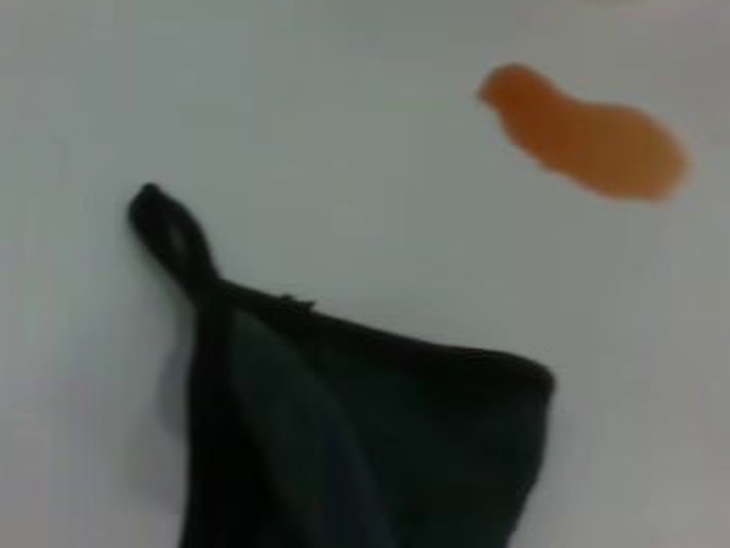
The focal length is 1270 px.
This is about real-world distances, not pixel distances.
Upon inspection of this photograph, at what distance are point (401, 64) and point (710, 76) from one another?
0.343ft

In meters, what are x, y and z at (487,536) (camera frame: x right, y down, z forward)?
(0.028, 0.060, 0.302)

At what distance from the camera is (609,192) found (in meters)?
0.401

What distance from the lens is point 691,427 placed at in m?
0.345

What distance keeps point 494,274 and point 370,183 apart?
0.048 meters

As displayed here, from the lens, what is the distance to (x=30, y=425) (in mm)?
315

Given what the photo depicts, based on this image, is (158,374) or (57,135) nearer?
(158,374)

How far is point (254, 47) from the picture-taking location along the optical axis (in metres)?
0.425

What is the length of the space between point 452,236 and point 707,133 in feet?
0.335

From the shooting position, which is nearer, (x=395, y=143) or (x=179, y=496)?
(x=179, y=496)

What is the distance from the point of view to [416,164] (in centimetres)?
39.7

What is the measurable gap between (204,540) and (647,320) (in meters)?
0.144

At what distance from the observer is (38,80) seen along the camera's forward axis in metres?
0.399

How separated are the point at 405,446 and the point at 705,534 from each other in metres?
0.075

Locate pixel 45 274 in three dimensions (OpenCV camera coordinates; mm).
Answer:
(-88, 0, 347)

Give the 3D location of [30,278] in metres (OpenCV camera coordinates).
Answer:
(-0.092, 0.001, 0.345)

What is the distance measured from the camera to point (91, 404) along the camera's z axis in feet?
1.053

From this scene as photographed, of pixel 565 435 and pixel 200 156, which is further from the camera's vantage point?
pixel 200 156

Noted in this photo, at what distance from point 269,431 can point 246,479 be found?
0.013m

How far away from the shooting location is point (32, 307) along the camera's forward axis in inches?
13.33

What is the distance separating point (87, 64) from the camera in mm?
408
